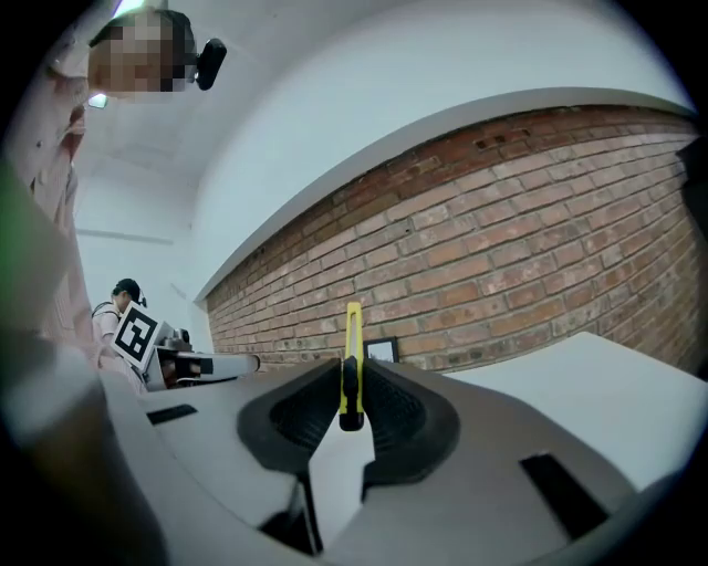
1. Tell me the distance between the point at (245, 240) and the point at (428, 237). Give it in centimeters.
77.4
2. Tell me the distance between the point at (334, 140) and the point at (310, 164). Give it in centimeters.
11.5
3. Tell me the distance between the point at (425, 197) and the point at (405, 152). Give it in centimeters.
20.0
